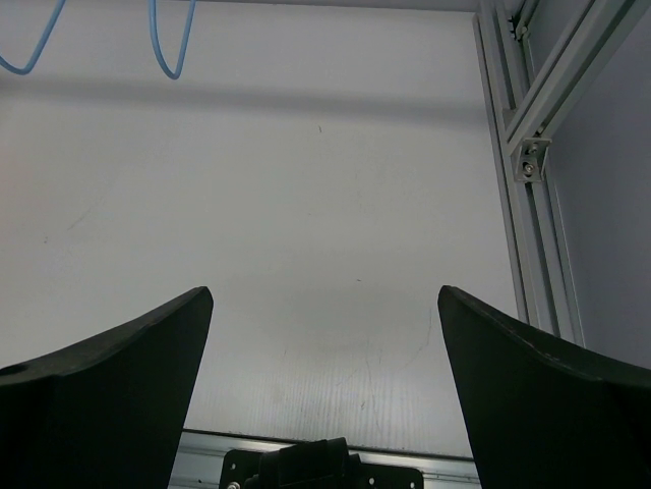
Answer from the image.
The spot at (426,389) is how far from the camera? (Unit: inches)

17.1 in

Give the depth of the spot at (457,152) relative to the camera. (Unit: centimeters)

56.9 cm

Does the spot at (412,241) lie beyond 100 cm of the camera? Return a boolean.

false

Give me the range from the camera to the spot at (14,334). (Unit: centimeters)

46.5 cm

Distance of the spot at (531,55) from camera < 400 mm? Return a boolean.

false

